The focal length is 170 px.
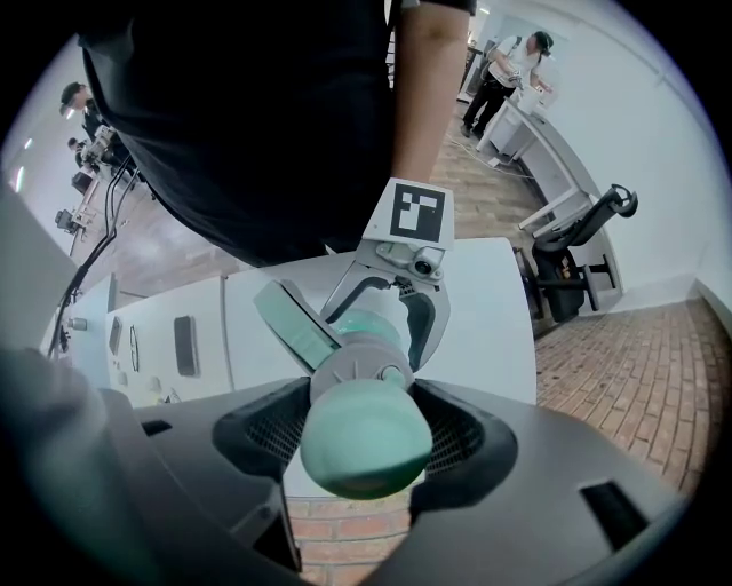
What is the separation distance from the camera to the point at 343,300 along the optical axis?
0.185 m

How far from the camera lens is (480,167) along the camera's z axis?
1.451 meters

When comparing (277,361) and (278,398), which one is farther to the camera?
(277,361)

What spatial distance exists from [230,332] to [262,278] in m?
0.149

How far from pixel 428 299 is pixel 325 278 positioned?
0.781 feet

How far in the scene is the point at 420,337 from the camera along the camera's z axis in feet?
0.633

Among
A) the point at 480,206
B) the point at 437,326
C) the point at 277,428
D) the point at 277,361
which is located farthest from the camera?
the point at 480,206

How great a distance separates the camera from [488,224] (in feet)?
4.305

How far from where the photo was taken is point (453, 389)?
0.083 m

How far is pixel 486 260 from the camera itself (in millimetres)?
401

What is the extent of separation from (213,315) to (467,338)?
60.9cm

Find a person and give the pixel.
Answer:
(508, 69)

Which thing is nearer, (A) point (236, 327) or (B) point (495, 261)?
(A) point (236, 327)

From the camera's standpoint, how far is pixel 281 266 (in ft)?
1.200

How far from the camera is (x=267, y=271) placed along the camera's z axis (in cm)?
36.5

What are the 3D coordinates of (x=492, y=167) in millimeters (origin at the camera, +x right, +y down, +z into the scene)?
(1550, -1544, 1466)

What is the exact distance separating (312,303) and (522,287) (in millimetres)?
571

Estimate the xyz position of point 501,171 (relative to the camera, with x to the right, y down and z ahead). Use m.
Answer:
(1.694, -1.535, 1.466)
